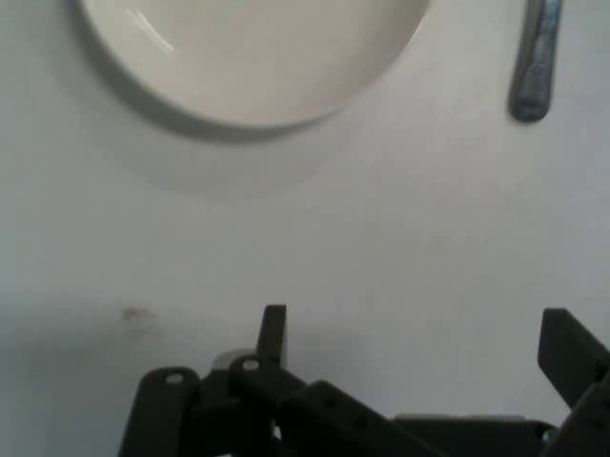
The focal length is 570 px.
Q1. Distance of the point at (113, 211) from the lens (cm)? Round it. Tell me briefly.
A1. Looking through the camera, the point at (113, 211) is about 31 cm away.

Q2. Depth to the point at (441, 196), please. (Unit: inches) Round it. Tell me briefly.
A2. The point at (441, 196) sits 13 in from the camera.

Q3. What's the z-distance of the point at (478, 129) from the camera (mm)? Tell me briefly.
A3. The distance from the camera to the point at (478, 129) is 327 mm.

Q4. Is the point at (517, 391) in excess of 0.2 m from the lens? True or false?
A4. true

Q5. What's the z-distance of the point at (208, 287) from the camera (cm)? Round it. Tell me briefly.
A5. The point at (208, 287) is at a depth of 32 cm.

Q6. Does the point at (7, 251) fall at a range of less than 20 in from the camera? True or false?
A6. true

